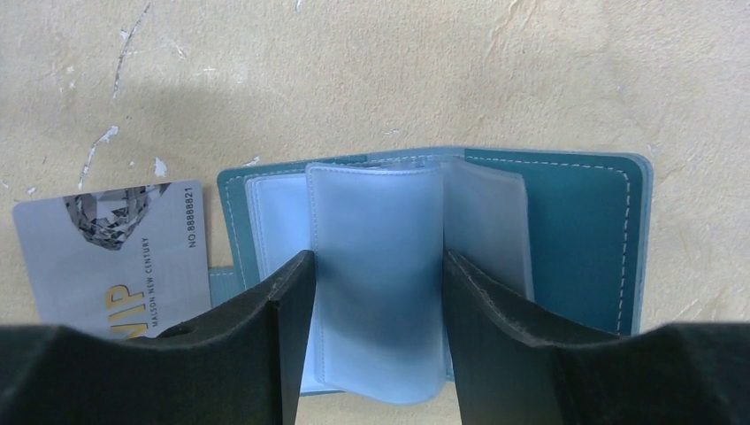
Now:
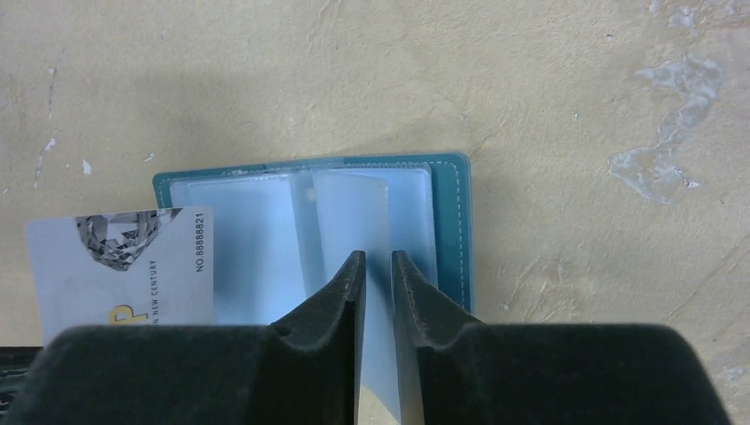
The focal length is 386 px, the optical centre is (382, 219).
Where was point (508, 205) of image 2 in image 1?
[677, 245]
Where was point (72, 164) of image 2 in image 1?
[140, 161]
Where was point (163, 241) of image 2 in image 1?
moved
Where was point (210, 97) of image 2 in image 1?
[350, 93]
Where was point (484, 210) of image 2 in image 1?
[650, 249]
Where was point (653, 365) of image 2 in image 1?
on the gripper
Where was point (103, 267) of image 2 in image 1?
moved
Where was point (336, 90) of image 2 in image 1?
[514, 102]
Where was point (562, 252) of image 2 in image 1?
[721, 296]
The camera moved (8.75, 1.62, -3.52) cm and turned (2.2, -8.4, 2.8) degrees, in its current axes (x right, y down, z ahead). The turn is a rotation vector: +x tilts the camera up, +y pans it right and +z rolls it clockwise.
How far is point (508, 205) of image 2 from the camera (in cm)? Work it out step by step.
In image 1: (677, 245)
Lens distortion: small
With the camera's turn undone = (677, 245) rotated by (-2.2, 8.4, -2.8) degrees = (781, 247)
Shift in x = 781 - 508 = 273 px
Pixels from centre = 781 - 382 = 399 px
Depth = (focal length × move right - pixels from centre × move ahead) / shift = (386 × 8.75 - 399 × (-3.52)) / 273 = (3377.5 - (-1404.48)) / 273 = 4781.98 / 273 = 17.5 cm
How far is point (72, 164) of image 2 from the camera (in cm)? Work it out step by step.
In image 1: (140, 161)
Lens distortion: small
With the camera's turn undone = (140, 161) rotated by (-2.2, 8.4, -2.8) degrees = (212, 189)
Shift in x = 212 - 72 = 140 px
Pixels from centre = 212 - 382 = -170 px
Depth = (focal length × move right - pixels from centre × move ahead) / shift = (386 × 8.75 - (-170) × (-3.52)) / 140 = (3377.5 - 598.4) / 140 = 2779.1 / 140 = 19.9 cm
